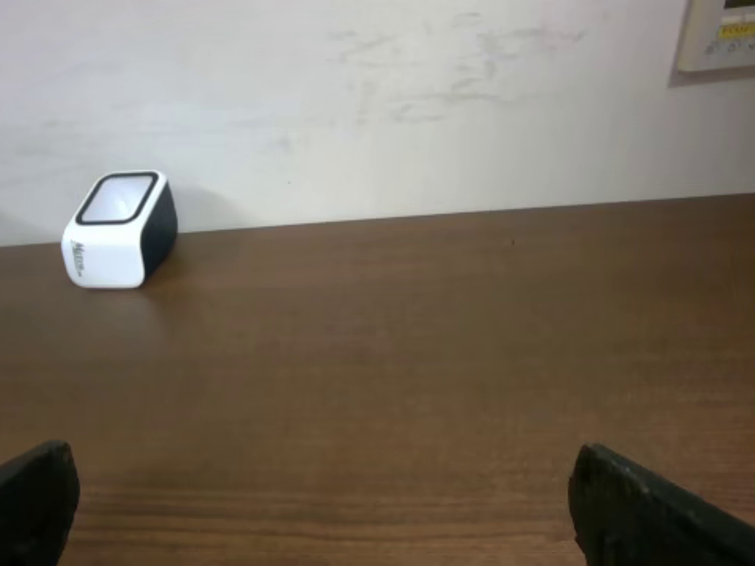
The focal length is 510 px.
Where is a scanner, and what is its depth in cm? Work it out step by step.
Position in the image: (118, 231)
Edges: (65, 229), (176, 229)
Size in the image = 176 - 65 = 111 px
Physical size ≈ 11.7 cm
Depth = focal length · physical size / size in the image = 510 · 11.7 / 111 = 53.8 cm
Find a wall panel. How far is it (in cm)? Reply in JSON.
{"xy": [751, 33], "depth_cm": 50.5}
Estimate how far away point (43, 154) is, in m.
0.612
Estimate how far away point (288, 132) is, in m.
0.582
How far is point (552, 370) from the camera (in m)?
0.360
